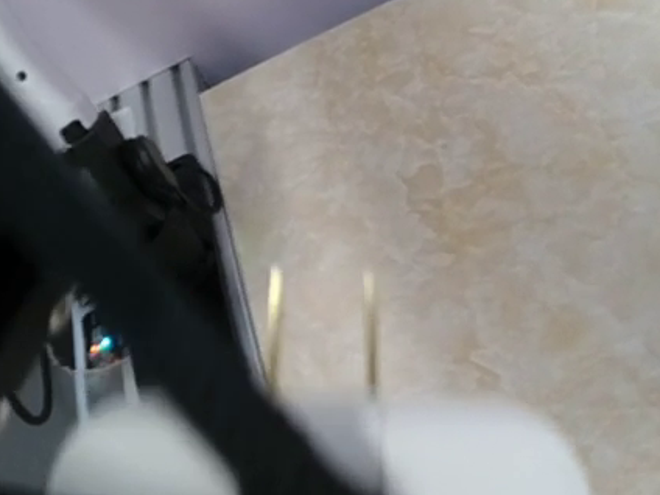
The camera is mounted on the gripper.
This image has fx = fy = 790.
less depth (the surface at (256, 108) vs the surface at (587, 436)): the surface at (587, 436)
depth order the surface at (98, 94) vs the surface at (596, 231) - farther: the surface at (98, 94)
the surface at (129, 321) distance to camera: 81 mm
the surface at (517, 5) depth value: 560 mm
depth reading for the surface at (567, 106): 496 mm
